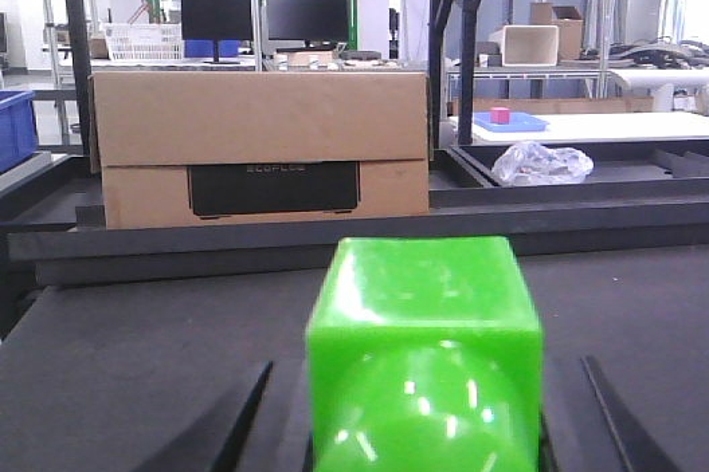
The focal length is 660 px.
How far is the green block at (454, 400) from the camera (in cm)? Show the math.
Physical size ≈ 3.0 cm
Edge pixels: (310, 400), (541, 400)
Apparent size = 541 - 310 = 231 px
Depth = focal length × physical size / apparent size = 660 × 3.0 / 231 = 8.6 cm
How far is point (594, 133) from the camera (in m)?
2.261
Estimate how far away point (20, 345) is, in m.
0.761
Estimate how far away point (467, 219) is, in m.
0.998
